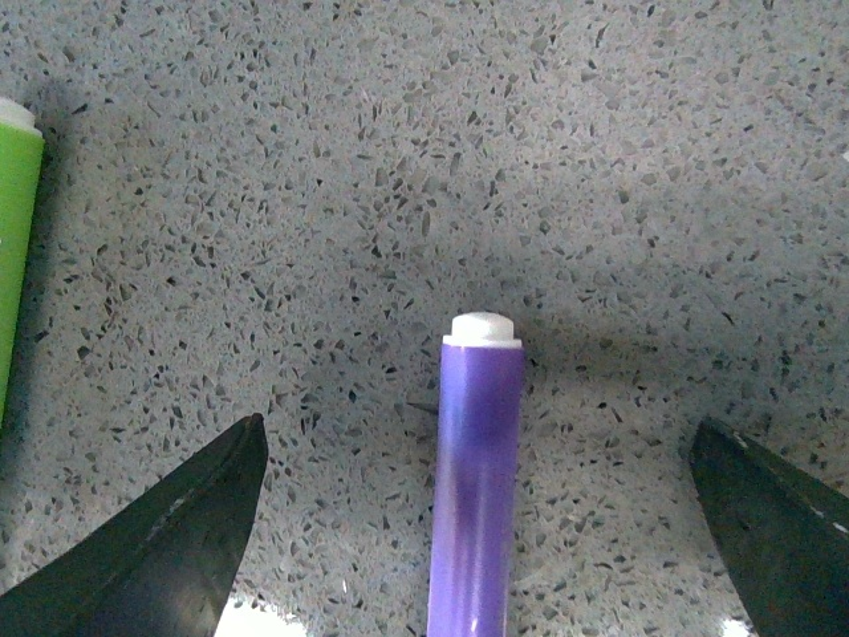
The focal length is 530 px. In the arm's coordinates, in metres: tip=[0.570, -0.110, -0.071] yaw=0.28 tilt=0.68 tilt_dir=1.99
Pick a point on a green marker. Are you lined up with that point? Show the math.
Green marker: pixel (21, 145)
Where the gripper would land if it went straight down: (471, 437)
Gap right in the image ≈ -0.096 m
Gap up in the image ≈ 0.059 m
Image right, in the arm's axes = (cos(yaw), sin(yaw)) = (cos(0.28), sin(0.28)) = (0.961, 0.276)
Image up, in the arm's axes = (-sin(yaw), cos(yaw)) = (-0.276, 0.961)
Move = gap right × image right + gap up × image up = -0.096 × (0.961, 0.276) + 0.059 × (-0.276, 0.961) = (-0.109, 0.030) m
New position = tip + move = (0.570, -0.110) + (-0.109, 0.030) = (0.461, -0.080) m
Length of the move = √((-0.109)² + 0.030²) = 0.113 m
Lined up (within 0.02 m)? 0.113 ≥ 0.02, so no
